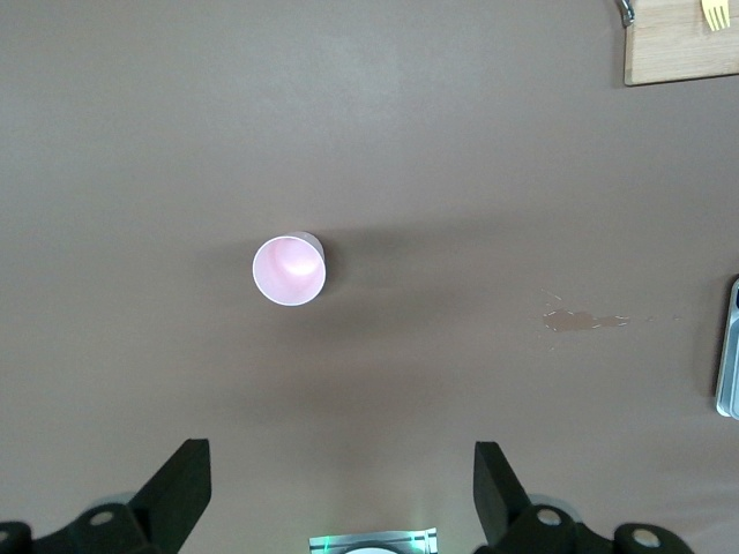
Relative to the camera, the point at (253,64) sits at a depth of 0.482 meters.
Relative to the camera, the point at (312,409) sits at a depth of 0.613 meters.
Relative to the camera, the point at (150,427) sits at a depth of 0.618 meters.
Relative to the camera, the point at (318,458) sits at a depth of 0.638 meters.
